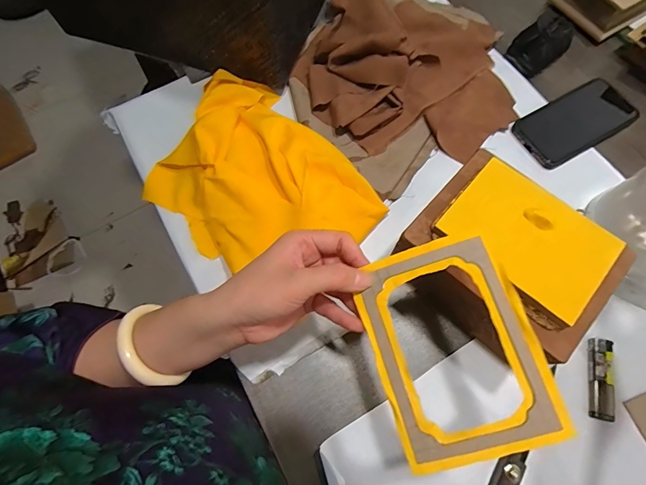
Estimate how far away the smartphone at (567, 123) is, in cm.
49.3
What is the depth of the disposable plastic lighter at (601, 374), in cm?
38.3
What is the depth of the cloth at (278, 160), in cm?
44.8
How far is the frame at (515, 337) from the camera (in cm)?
26.4
